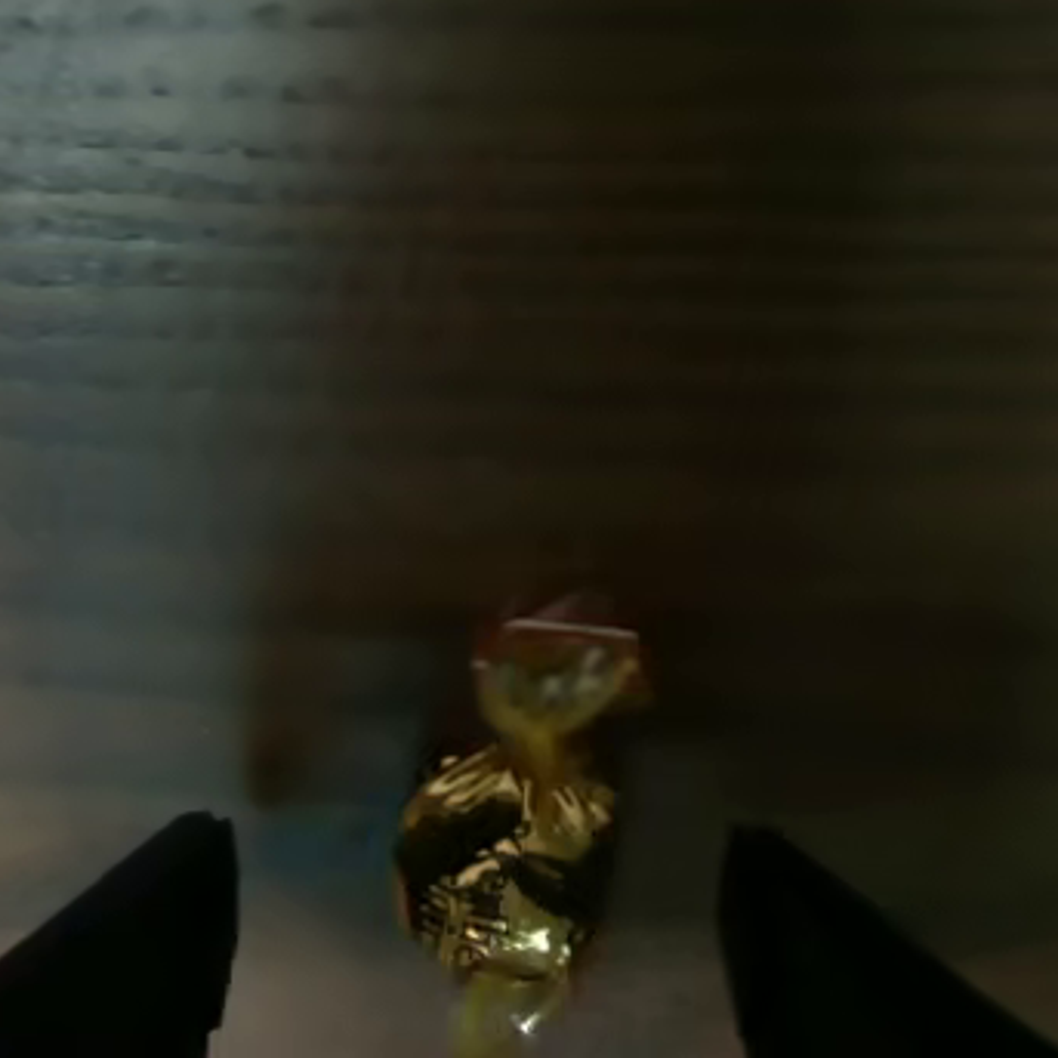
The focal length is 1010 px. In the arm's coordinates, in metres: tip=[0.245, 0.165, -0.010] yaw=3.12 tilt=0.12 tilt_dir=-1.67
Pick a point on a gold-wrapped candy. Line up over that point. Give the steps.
Gold-wrapped candy: at (507, 822)
Where the gripper would land: (494, 822)
Gap right in the image ≈ 0.001 m
Gap up in the image ≈ 0.007 m
Image right, in the arm's axes = (cos(yaw), sin(yaw)) = (cos(3.12), sin(3.12)) = (-1.000, 0.022)
Image up, in the arm's axes = (-sin(yaw), cos(yaw)) = (-0.022, -1.000)
Move = gap right × image right + gap up × image up = 0.001 × (-1.000, 0.022) + 0.007 × (-0.022, -1.000) = (-0.001, -0.007) m
Target = tip + move = (0.245, 0.165) + (-0.001, -0.007) = (0.244, 0.158) m
Length of the move = √((-0.001)² + (-0.007)²) = 0.007 m
Lined up already (within 0.02 m)? 0.007 < 0.02, so yes
